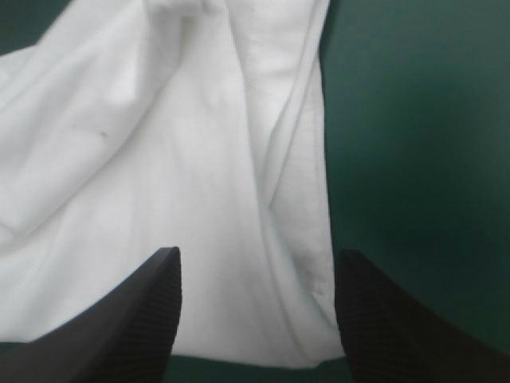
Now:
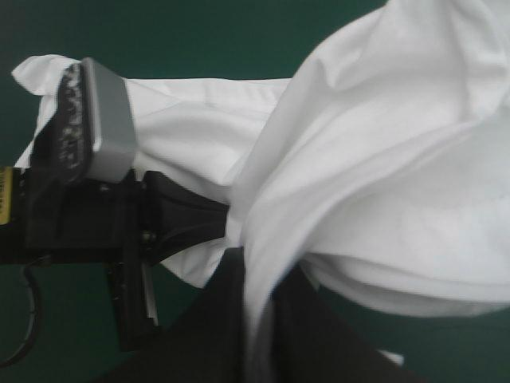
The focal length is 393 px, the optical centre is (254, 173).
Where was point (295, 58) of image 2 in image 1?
out of view
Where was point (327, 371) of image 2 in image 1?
on the gripper
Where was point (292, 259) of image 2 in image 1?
moved
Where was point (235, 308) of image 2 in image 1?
on the gripper
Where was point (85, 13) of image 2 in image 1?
out of view
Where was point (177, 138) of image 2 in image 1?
out of view
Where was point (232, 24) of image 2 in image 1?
out of view
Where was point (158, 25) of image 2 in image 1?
out of view
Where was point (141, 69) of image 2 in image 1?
out of view
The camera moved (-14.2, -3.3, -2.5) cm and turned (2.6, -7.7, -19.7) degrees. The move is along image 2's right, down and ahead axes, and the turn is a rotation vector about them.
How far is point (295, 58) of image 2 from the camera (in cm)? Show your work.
Same point in image 1: out of view, so can't triangulate
Estimated depth ≈ 28.2 cm
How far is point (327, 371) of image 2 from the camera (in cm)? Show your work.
Same point in image 1: it moves with the camera, so can't triangulate
Estimated depth ≈ 6.2 cm
